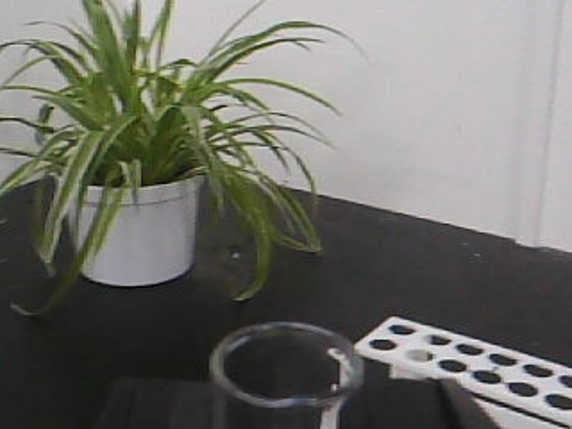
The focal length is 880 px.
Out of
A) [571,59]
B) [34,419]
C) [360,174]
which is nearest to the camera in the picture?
[34,419]

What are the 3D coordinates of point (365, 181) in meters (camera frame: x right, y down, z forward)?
(0.119, -0.049, 1.316)

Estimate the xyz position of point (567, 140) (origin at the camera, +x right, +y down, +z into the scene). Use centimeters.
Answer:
(35.9, -9.5, 112.6)

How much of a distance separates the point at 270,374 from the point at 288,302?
2.938 ft

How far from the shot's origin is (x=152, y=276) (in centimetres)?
103.8

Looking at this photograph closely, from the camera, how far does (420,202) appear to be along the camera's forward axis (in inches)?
50.09

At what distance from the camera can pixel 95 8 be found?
3.342ft

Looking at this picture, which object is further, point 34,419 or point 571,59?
point 571,59

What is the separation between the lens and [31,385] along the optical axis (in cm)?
82.6

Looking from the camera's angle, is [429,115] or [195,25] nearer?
[429,115]

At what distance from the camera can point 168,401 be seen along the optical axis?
10.4 centimetres

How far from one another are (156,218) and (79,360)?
202 millimetres

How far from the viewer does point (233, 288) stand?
1.039 m

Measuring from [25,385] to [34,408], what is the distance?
0.137 feet

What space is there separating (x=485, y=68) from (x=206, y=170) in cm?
40.8

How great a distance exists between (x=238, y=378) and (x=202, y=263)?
3.293ft

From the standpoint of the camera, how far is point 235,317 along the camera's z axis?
960mm

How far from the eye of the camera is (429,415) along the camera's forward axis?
10.4 centimetres

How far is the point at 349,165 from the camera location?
1.324 metres

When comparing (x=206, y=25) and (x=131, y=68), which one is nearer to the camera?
(x=131, y=68)

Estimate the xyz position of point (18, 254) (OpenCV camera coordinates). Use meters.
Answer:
(-0.339, 0.051, 1.121)

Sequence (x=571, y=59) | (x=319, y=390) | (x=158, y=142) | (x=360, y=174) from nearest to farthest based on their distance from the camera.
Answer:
(x=319, y=390), (x=158, y=142), (x=571, y=59), (x=360, y=174)

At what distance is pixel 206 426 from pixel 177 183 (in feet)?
2.981
